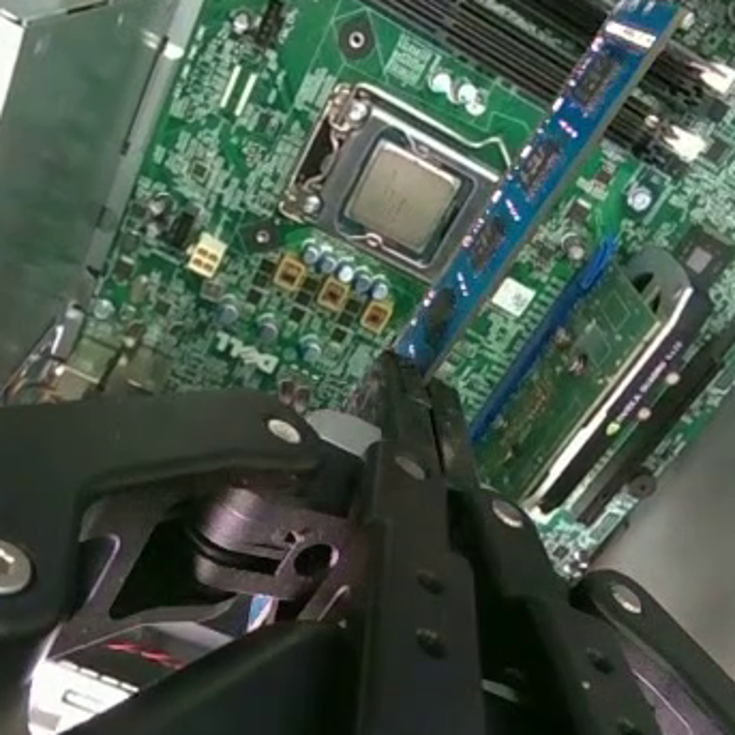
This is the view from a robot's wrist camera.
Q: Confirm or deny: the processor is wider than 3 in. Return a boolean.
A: false
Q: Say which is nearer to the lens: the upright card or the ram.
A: the ram
